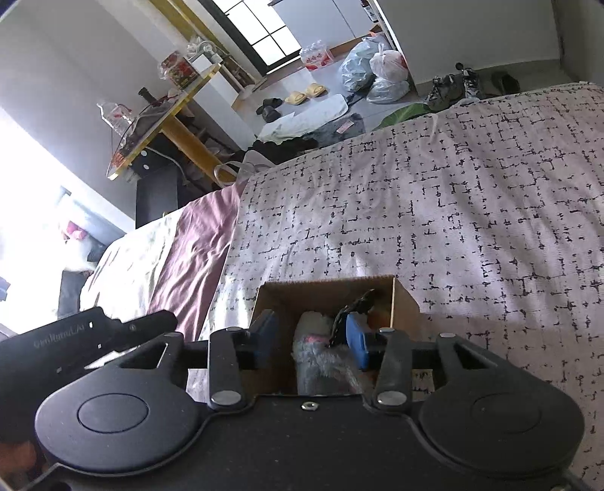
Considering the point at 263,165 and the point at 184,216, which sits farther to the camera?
the point at 263,165

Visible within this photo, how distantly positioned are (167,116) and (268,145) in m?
0.773

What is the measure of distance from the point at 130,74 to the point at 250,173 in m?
1.058

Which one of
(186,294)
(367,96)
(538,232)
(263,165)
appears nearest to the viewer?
(538,232)

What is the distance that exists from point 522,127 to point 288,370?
477mm

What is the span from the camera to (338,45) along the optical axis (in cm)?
192.5

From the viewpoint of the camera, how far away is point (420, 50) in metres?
0.976

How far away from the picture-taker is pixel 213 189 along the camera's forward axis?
1426mm

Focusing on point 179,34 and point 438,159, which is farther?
point 179,34

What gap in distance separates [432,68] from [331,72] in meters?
0.995

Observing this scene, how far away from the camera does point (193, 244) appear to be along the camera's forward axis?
0.625m

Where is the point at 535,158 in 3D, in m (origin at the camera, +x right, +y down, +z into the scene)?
(0.313, -0.126, 0.281)

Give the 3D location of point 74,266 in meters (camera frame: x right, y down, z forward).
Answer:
(-1.977, 0.141, 1.742)

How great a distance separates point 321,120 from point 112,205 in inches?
50.15

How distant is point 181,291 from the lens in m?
0.558

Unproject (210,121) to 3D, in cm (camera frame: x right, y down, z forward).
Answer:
(-57.2, -73.4, 142.8)

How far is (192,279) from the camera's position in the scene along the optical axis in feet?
1.851

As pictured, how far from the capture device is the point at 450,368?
0.066m

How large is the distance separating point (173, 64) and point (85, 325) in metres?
0.978

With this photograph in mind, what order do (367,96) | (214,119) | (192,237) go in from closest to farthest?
(192,237) < (367,96) < (214,119)

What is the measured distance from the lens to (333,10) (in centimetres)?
163.8

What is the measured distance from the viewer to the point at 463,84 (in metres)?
0.953
